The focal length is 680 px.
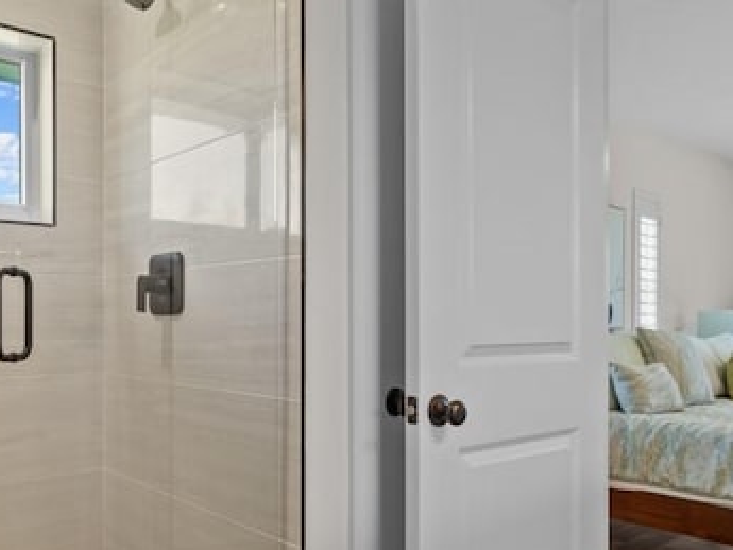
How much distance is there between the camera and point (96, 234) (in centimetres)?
173

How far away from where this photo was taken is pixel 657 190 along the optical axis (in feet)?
18.8

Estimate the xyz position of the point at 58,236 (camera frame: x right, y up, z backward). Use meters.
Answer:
(-0.81, 0.10, -1.70)

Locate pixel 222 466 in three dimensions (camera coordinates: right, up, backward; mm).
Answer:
(-344, -455, -1555)

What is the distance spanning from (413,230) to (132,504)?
3.49 feet

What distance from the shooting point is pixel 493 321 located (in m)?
1.60

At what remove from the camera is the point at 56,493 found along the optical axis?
174cm

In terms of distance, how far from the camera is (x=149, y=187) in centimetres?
174

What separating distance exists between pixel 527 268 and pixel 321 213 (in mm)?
542

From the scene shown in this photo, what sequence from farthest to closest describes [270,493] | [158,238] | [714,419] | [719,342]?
[719,342]
[714,419]
[158,238]
[270,493]

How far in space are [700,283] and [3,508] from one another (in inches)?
235

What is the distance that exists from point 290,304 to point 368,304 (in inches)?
7.2

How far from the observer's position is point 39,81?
173 cm

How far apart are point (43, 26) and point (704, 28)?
3.38m

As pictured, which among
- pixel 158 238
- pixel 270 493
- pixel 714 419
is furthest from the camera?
pixel 714 419

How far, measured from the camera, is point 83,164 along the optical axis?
1.76 m

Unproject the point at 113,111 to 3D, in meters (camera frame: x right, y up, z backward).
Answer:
(-0.68, 0.44, -1.79)

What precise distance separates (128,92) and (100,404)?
855 millimetres

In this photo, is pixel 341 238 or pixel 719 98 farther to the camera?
pixel 719 98

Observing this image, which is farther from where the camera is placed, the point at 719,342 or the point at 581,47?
the point at 719,342

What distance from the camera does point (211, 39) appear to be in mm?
1642

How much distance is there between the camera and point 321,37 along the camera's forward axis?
148cm

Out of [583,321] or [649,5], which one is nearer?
[583,321]
